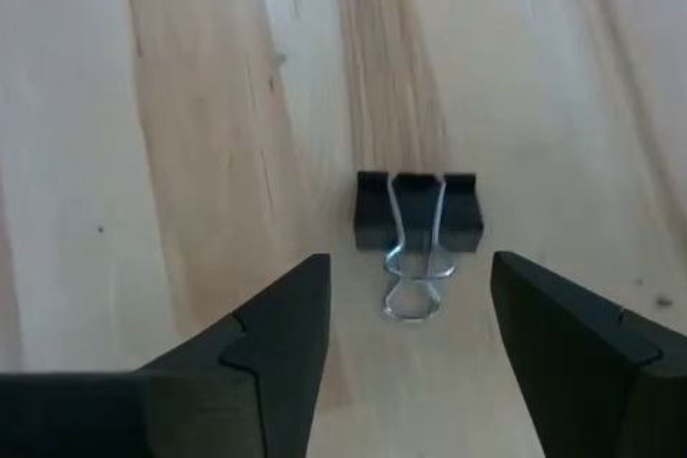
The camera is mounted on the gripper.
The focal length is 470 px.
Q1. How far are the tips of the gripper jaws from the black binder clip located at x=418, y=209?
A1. 2.2 cm

